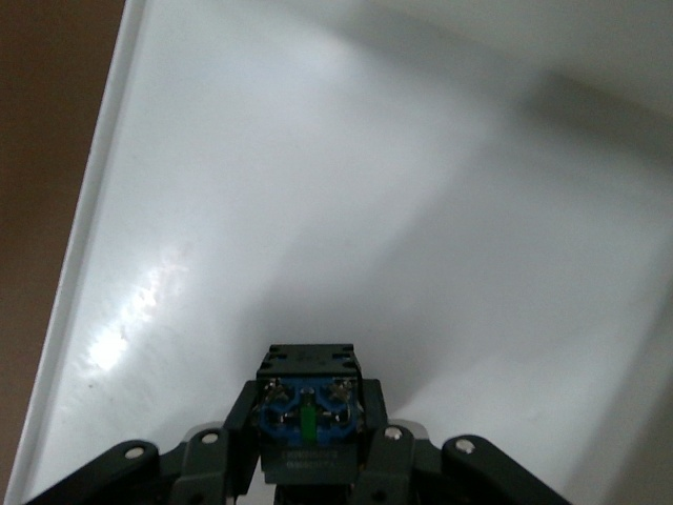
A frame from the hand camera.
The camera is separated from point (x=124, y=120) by 0.152 m.
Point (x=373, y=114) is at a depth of 0.153 m.
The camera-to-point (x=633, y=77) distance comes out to 0.152 m.
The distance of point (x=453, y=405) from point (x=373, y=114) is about 0.124 m.
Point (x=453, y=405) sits 0.172 m from the camera.
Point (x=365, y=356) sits 0.168 m from the camera.
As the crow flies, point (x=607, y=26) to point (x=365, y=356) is 0.155 m.
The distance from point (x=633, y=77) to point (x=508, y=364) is 0.121 m.
